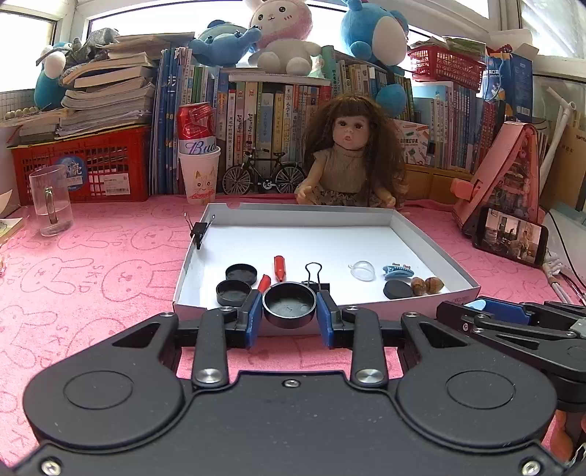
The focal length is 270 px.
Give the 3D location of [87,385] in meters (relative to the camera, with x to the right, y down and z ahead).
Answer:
(-0.050, 0.037, 0.044)

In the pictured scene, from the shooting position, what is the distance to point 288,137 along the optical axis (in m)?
0.554

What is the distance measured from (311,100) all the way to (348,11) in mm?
275

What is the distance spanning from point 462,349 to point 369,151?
0.448 metres

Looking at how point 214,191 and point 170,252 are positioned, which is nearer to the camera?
point 170,252

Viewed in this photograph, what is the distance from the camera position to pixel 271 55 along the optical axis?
500 mm

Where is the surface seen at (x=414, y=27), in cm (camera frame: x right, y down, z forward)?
(36.4, -60.6, 58.2)

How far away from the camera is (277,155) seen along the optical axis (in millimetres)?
549

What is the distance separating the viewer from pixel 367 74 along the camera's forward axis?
1.780 ft

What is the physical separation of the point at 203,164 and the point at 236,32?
0.312 metres

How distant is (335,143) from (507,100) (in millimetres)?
602

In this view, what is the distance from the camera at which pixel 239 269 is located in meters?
0.296

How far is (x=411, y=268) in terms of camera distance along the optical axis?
336 mm

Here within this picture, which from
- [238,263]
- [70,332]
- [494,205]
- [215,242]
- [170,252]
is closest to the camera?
[70,332]

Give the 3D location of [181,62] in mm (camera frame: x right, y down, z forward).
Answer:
(-208, -319, 415)

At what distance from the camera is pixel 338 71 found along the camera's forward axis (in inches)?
21.14

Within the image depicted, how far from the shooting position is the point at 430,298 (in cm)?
22.6

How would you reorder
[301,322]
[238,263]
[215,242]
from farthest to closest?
[215,242], [238,263], [301,322]

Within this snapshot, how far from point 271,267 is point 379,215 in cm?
22.4

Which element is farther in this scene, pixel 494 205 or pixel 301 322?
pixel 494 205

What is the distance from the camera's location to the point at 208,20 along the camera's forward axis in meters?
0.551

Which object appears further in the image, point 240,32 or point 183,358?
point 240,32

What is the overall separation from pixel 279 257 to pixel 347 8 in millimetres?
690
